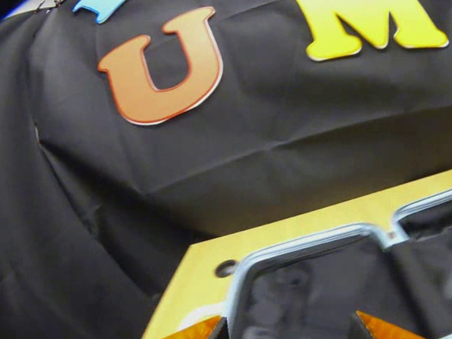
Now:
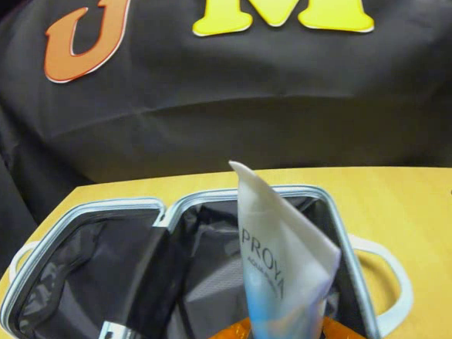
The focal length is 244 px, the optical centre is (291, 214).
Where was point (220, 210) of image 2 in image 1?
[418, 220]
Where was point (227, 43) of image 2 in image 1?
[346, 66]
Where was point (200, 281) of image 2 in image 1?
[448, 279]
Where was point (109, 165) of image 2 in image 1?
[235, 210]
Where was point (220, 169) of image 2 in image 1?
[366, 191]
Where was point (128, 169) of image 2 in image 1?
[261, 210]
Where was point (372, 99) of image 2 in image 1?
out of view
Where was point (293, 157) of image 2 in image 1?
[426, 166]
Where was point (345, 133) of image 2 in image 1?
out of view
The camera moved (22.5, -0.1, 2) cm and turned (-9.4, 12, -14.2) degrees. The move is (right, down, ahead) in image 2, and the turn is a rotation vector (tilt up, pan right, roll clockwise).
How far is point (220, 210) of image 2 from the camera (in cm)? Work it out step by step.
In image 1: (418, 220)
Lens distortion: too large to triangulate
Depth ≈ 33.8 cm
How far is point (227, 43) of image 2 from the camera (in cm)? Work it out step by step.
In image 1: (346, 66)
Lens distortion: too large to triangulate
Depth ≈ 32.8 cm
